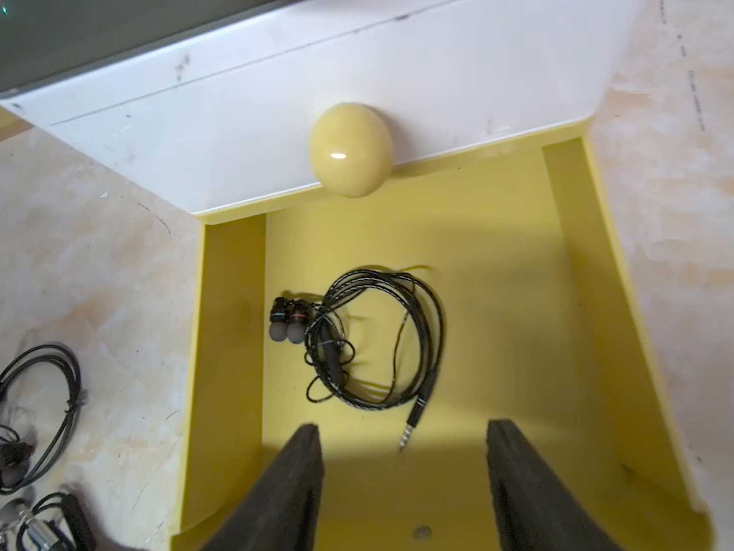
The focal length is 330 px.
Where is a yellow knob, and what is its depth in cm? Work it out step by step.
Location: (350, 141)
Opposite edges: (310, 150), (391, 150)
Size in pixels = 391 - 310 = 81 px
Physical size ~ 2.7 cm
Distance from the camera = focal length * physical size / size in pixels = 330 * 2.7 / 81 = 11.0 cm
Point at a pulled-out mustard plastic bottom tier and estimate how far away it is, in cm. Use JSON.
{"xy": [499, 225], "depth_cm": 20.1}
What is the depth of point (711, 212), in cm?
18.6
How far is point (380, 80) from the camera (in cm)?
10.5
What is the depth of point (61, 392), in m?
0.235
